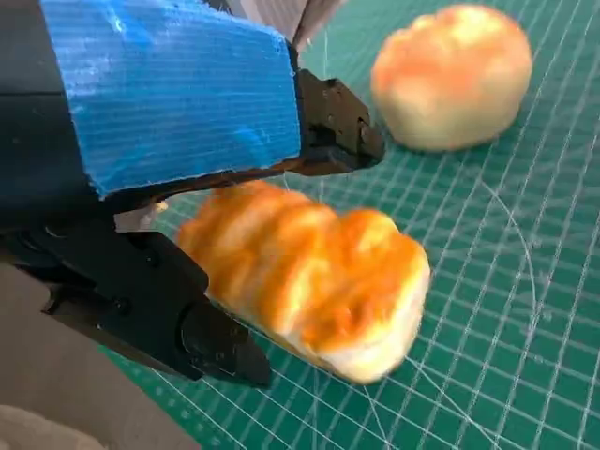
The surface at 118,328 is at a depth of 0.075 m.
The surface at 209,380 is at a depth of 0.162 m.
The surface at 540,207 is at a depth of 0.156 m.
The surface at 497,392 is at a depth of 0.123 m.
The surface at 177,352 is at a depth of 0.085 m.
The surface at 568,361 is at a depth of 0.122 m.
